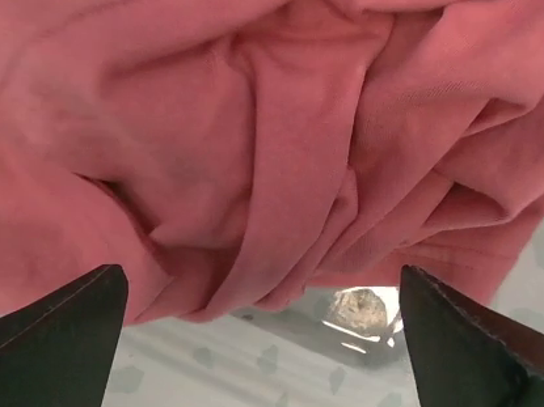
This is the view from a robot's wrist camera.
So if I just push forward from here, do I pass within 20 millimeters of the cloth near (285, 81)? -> no
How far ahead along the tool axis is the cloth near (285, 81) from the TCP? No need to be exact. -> 4 centimeters
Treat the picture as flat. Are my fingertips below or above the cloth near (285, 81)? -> below
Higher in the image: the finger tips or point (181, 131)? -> point (181, 131)
